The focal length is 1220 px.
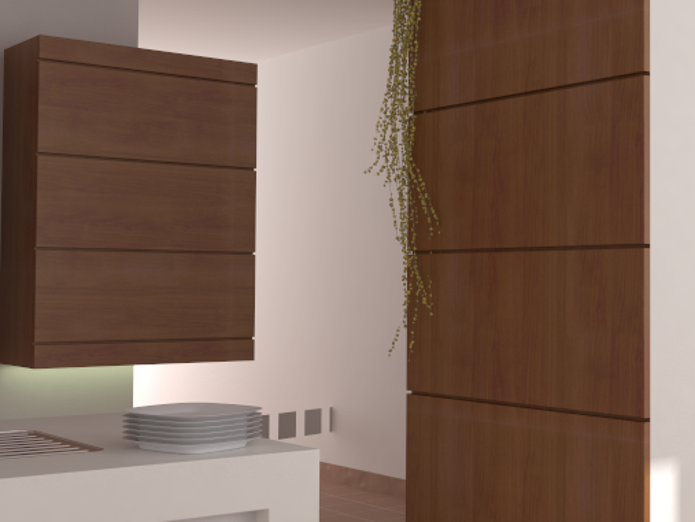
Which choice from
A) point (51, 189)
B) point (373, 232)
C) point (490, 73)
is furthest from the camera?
point (373, 232)

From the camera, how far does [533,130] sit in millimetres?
3069

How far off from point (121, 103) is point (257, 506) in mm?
2705

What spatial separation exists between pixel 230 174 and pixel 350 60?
212 cm

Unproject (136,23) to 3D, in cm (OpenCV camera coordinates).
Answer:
(-87, -98, 505)

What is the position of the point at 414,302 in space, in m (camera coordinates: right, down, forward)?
(0.19, 0.12, 3.47)

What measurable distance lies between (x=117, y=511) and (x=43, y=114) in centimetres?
266

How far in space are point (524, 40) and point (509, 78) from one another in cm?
11

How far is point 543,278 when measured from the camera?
119 inches

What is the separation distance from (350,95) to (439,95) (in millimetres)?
3436

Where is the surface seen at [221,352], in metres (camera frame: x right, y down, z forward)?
(-0.49, 0.36, 4.84)

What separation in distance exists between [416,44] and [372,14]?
9.53 ft

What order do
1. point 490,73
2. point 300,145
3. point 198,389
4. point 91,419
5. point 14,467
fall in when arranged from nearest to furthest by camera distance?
point 14,467 < point 91,419 < point 490,73 < point 300,145 < point 198,389

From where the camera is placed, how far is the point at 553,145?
301 centimetres

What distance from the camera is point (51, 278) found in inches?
175

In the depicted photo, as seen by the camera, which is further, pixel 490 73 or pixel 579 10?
pixel 490 73

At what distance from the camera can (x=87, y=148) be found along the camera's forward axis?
4.53 m

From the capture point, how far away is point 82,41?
4.53 m

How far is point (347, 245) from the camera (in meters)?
6.78

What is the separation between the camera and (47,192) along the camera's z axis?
4447 millimetres

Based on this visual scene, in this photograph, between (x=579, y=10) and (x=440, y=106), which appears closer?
(x=579, y=10)

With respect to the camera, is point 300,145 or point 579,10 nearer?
point 579,10

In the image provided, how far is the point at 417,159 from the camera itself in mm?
3466
